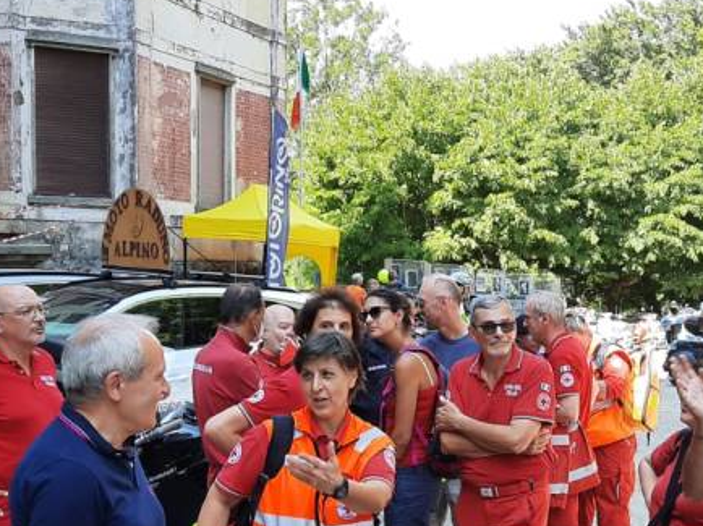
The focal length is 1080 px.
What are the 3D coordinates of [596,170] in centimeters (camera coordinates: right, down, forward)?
(631, -234, 2764)

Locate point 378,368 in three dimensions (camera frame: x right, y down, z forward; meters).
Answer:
(0.13, 0.51, 5.15)

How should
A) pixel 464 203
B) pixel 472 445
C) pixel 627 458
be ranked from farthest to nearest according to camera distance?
pixel 464 203 > pixel 627 458 > pixel 472 445

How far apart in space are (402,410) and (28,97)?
504 inches

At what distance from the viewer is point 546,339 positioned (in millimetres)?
6071

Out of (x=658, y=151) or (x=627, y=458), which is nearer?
(x=627, y=458)

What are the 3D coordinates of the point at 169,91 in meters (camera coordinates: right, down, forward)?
(-2.75, -2.58, 17.32)

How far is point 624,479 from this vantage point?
273 inches

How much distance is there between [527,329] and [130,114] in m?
11.4

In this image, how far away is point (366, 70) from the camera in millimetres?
43355

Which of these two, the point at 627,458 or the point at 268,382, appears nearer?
the point at 268,382

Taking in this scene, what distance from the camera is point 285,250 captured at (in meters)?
12.3

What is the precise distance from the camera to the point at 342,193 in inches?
1095

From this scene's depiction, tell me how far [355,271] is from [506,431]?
23424mm

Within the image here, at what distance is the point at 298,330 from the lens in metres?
4.82

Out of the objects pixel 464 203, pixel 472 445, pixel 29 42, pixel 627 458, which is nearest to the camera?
pixel 472 445

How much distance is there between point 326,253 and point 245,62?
5590 mm

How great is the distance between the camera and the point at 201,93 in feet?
60.3

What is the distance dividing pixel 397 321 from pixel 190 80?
517 inches

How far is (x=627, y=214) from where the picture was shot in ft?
92.5

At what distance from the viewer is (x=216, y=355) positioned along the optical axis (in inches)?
203

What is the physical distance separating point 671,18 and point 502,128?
70.4ft
